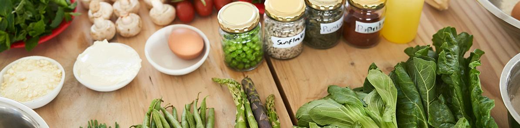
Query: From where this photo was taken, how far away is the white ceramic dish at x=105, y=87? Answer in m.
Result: 1.018
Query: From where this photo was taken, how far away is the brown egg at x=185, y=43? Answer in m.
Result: 1.047
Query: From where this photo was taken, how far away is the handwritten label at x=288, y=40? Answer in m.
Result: 1.023
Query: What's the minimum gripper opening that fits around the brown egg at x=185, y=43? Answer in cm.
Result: 4.5
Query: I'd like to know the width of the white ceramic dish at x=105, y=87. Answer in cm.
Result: 8.8
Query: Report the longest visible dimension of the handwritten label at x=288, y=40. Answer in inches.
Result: 1.9
